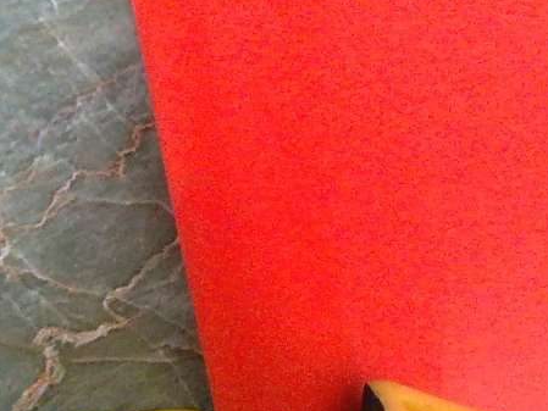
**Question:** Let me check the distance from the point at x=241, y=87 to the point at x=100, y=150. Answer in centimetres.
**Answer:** Roughly 2.4 cm.

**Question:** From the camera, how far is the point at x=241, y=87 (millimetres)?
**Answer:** I'd estimate 75 mm.

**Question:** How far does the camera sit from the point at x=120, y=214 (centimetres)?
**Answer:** The point at x=120, y=214 sits about 7.6 cm away.

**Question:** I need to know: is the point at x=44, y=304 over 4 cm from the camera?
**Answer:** Yes.

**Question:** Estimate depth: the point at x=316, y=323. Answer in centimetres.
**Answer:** About 8.5 cm from the camera.

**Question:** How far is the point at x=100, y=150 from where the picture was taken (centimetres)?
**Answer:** Looks like 7.4 cm.

